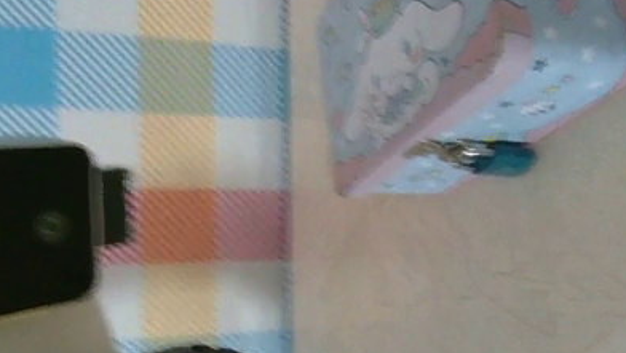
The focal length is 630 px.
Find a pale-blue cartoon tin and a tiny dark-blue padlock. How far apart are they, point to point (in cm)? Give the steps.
Pale-blue cartoon tin: pixel (476, 23), depth ≈ 25.5 cm
Tiny dark-blue padlock: pixel (505, 157), depth ≈ 32.4 cm
Offset in the image plane ≈ 5.6 cm
Depth offset = 32.4 − 25.5 = 6.9 cm
Total distance = √(offset in the image plane² + depth offset²) = √(5.6² + 6.9²) = 8.9 cm
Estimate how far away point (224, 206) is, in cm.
76.0
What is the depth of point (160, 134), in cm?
73.3
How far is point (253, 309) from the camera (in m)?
0.776
